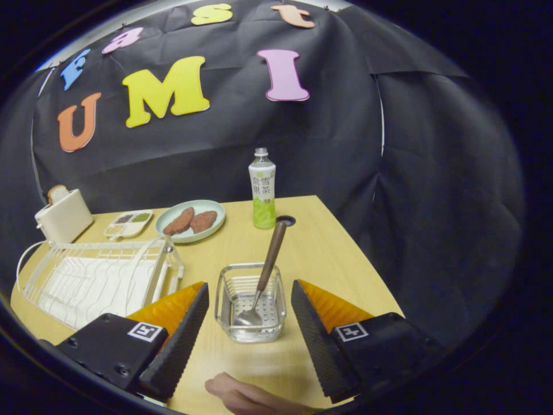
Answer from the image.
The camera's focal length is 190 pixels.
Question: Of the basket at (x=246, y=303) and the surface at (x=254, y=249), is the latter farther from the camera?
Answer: yes

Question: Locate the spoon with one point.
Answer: (x=263, y=276)

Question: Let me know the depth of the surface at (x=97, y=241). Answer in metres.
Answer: approx. 0.353m

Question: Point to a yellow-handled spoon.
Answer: not in this picture

